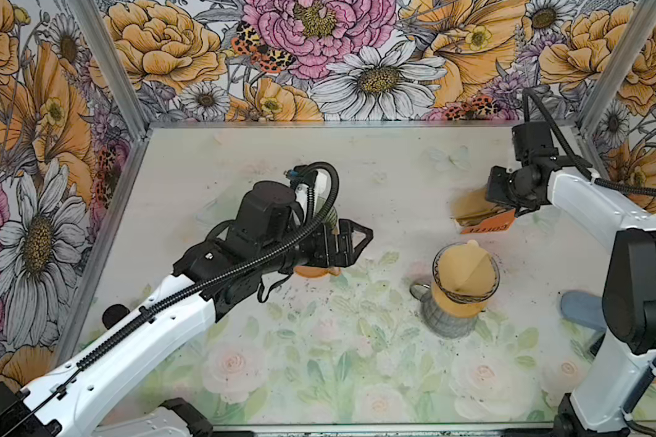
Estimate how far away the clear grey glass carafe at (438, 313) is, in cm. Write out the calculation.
True span ≈ 12.7 cm
Endpoints: (408, 294), (468, 332)
Span in pixels = √((468 − 408)² + (332 − 294)²) = 71 px
Focal length ≈ 470 px
Depth = focal length × true span ÷ span in pixels = 470 × 12.7 ÷ 71 = 84.1 cm
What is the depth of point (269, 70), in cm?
116.7
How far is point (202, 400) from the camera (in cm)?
81.2
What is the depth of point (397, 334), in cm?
88.7
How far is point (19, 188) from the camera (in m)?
0.82
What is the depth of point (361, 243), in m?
0.70
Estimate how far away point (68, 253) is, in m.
0.97
